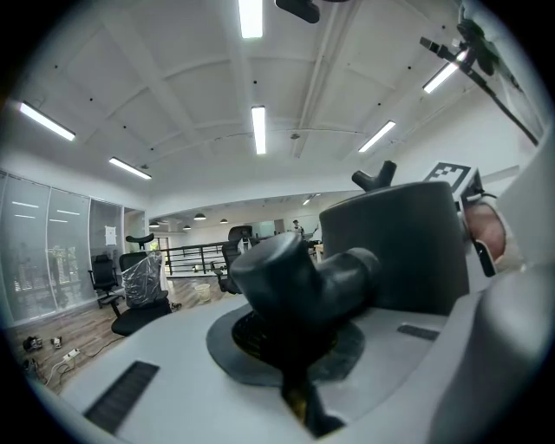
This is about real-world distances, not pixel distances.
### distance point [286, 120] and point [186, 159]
Estimated: 10.4 ft.

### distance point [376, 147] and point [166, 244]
Estimated: 29.4 ft.

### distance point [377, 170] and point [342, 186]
Estimated: 5.2 ft.

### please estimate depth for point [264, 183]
The camera is 12.7 ft from point [264, 183].

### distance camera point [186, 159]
Its depth is about 10.9 ft.

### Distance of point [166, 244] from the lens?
That's 15.5 ft.

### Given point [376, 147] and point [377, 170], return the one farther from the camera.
It would be point [377, 170].

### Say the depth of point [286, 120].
About 8.7 ft from the camera.

